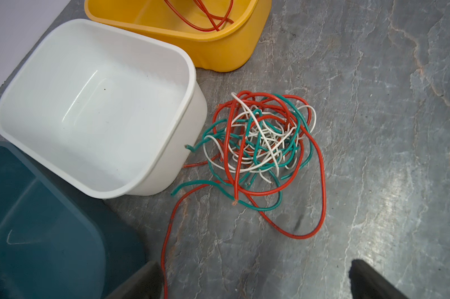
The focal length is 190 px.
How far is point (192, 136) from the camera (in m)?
0.218
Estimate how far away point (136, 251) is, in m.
0.195
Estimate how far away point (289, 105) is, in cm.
21.5
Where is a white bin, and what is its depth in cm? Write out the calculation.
Position in the image: (191, 76)
Edge pixels: (60, 177), (155, 39)
Apparent span = sqrt((155 - 60)^2 + (177 - 39)^2) = 168 px
Actual span ≈ 16.3 cm
Distance from the camera = focal length * actual span / apparent span = 190 * 16.3 / 168 = 18.4 cm
